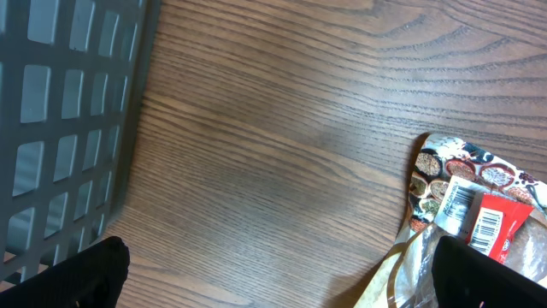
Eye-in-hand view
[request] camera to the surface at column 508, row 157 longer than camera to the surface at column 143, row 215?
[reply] no
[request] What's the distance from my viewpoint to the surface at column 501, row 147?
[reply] 0.217 meters
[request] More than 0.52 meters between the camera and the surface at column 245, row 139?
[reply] no
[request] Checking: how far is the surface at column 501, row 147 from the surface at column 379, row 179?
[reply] 0.096 meters
